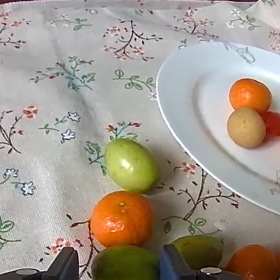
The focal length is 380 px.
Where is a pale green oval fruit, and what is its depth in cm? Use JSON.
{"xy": [132, 165], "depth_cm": 21.3}
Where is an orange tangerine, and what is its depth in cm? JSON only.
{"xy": [121, 217], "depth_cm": 18.6}
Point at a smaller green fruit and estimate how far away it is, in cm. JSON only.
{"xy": [197, 250], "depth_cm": 18.2}
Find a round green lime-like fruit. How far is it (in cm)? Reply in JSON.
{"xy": [125, 274], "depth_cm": 16.5}
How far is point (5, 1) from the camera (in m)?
0.333
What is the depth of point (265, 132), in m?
0.254
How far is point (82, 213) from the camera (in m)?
0.209
